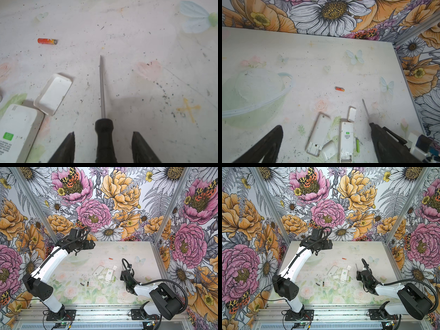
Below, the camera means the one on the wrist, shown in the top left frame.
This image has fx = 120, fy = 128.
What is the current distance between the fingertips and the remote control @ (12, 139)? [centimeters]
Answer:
It measures 12.8 centimeters.
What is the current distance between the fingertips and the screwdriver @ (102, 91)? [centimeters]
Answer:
It measures 8.1 centimeters.
